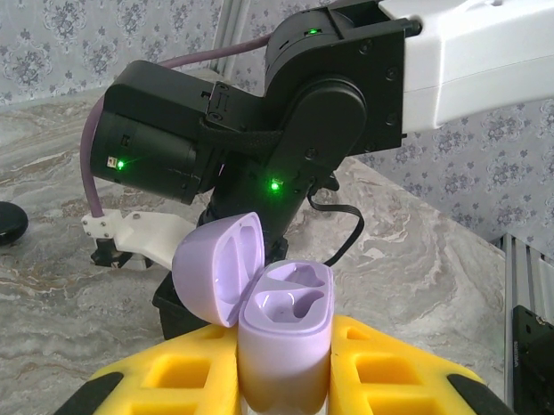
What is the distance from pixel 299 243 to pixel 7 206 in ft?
1.06

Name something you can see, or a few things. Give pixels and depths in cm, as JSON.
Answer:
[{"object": "charging case", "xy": [283, 350], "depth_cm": 6.7}]

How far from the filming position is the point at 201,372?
6.9 cm

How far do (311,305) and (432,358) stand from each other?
0.03 metres

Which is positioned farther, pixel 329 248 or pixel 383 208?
pixel 383 208

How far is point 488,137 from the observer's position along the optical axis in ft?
2.08

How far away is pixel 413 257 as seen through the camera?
52.5cm

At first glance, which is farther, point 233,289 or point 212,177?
point 212,177

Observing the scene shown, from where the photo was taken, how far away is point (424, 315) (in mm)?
444

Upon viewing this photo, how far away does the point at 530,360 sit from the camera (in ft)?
1.40

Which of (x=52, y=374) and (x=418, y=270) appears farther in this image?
(x=418, y=270)

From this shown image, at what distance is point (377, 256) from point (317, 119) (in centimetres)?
38.0

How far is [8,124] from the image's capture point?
0.45 m

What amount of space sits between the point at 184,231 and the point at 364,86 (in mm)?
175

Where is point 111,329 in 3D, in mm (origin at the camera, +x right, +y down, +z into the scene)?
(-144, 107, 304)

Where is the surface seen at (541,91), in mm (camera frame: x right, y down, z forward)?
(131, -58, 170)

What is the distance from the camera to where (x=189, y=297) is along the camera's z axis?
0.240 ft

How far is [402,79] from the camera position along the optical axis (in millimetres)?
157
